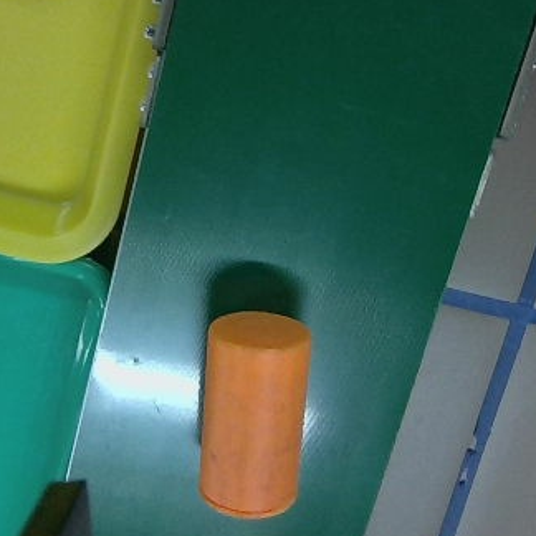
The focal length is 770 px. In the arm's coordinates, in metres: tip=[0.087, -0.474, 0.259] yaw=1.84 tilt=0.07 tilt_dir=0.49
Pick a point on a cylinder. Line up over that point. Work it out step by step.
Cylinder: pixel (255, 381)
Spot straight below the gripper: (281, 268)
Error right in the image ≈ -0.014 m
Error up in the image ≈ -0.043 m
Image right, in the arm's axes = (cos(yaw), sin(yaw)) = (cos(1.84), sin(1.84)) = (-0.266, 0.964)
Image up, in the arm's axes = (-sin(yaw), cos(yaw)) = (-0.964, -0.266)
Move = error right × image right + error up × image up = -0.014 × (-0.266, 0.964) + (-0.043) × (-0.964, -0.266) = (0.045, -0.002) m
Goal = tip + move = (0.087, -0.474) + (0.045, -0.002) = (0.132, -0.476) m
Distance to move = √(0.045² + (-0.002)²) = 0.045 m
Lined up already (within 0.02 m)? 0.045 ≥ 0.02, so no
